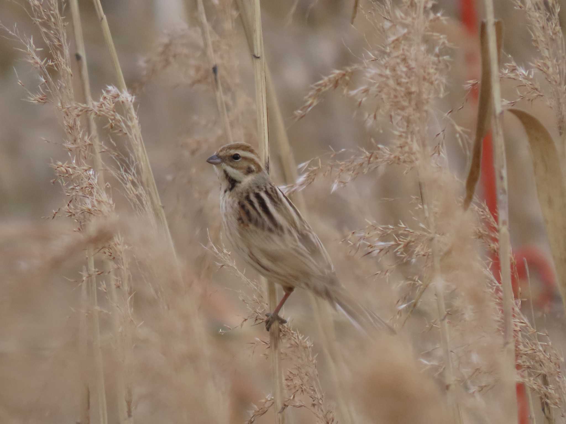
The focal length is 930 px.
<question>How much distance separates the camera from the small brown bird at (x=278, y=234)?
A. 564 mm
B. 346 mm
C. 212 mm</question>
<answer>A.</answer>
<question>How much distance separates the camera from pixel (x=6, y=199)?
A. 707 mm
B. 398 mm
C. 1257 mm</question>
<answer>A.</answer>
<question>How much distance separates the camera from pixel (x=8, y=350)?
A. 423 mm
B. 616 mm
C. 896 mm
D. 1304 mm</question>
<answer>A.</answer>
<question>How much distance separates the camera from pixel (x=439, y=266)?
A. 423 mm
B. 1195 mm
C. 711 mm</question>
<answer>A.</answer>
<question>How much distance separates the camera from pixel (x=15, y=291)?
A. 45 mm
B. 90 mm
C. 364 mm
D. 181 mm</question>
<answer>C.</answer>
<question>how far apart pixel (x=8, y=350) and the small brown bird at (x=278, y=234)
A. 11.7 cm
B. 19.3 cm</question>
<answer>B.</answer>
